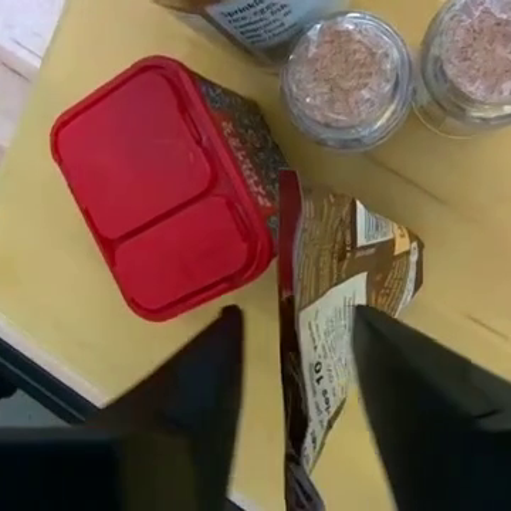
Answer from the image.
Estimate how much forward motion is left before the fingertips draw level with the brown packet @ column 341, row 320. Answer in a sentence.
The forward distance from the fingertips along the approach axis to the brown packet @ column 341, row 320 is 7 millimeters.
